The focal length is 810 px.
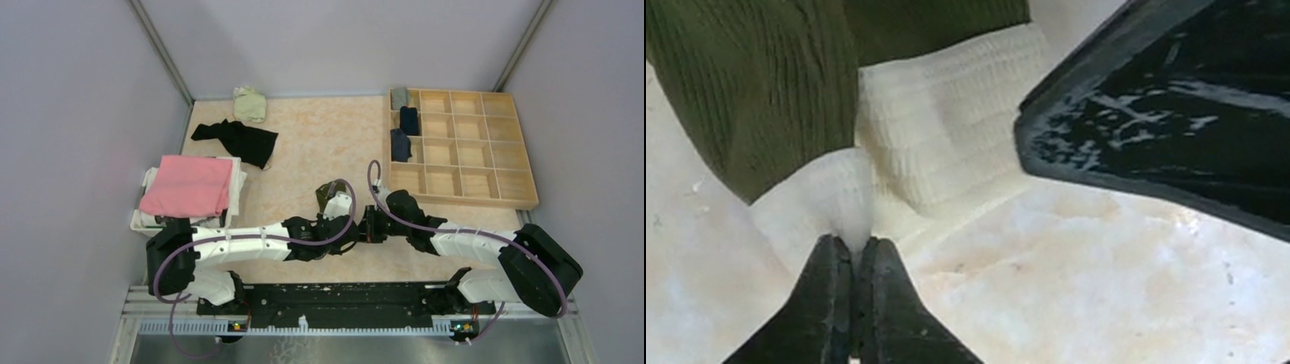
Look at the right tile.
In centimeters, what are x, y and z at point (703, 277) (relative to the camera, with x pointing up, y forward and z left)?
(-2.6, 21.4, 7.2)

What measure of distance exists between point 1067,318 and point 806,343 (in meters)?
0.152

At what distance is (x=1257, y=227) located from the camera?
0.138 meters

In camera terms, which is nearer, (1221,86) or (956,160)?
(1221,86)

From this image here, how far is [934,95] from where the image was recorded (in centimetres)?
18.1

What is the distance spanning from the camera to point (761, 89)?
170 mm

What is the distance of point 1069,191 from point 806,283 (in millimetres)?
123

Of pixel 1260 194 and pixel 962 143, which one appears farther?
pixel 962 143

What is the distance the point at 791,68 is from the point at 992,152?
51mm

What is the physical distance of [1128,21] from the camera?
133mm

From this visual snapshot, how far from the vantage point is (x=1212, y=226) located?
0.775 feet

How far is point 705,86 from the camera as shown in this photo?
0.178 m

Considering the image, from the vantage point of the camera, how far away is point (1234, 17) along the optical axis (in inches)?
4.74

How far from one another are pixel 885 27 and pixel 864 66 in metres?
0.016

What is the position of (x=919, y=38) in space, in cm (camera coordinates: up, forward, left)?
(3.4, 18.8, 1.2)

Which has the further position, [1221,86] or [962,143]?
[962,143]

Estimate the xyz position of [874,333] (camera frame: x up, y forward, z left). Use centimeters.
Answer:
(-1.8, 9.7, 1.1)

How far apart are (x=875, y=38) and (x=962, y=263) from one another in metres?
0.071

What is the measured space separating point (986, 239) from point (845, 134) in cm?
7.3

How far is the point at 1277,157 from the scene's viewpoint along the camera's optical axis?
0.434 feet

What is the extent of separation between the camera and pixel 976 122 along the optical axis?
0.187 metres
